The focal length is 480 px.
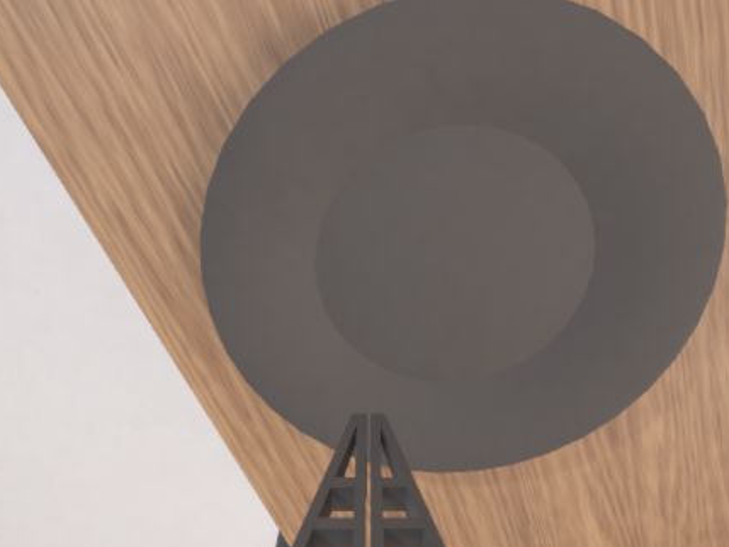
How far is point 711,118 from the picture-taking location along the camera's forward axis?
0.20 m

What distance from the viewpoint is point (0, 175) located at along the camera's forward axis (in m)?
1.06

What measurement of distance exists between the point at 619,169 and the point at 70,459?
1.62 meters

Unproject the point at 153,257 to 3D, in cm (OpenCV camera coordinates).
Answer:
(-10.1, -0.8, 23.4)

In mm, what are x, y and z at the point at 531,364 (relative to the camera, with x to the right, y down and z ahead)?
(86, 47, 250)

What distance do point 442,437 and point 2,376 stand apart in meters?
1.43

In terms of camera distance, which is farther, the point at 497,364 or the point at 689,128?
the point at 497,364

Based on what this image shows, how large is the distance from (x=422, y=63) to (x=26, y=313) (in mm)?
1332

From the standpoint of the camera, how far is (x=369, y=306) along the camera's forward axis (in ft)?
0.78

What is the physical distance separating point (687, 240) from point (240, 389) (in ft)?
0.75

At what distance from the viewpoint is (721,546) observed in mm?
311

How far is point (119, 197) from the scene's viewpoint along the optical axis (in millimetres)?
222

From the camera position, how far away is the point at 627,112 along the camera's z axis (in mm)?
191

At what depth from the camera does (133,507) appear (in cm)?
146.4

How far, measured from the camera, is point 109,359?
4.096 feet

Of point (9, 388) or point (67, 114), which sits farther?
point (9, 388)
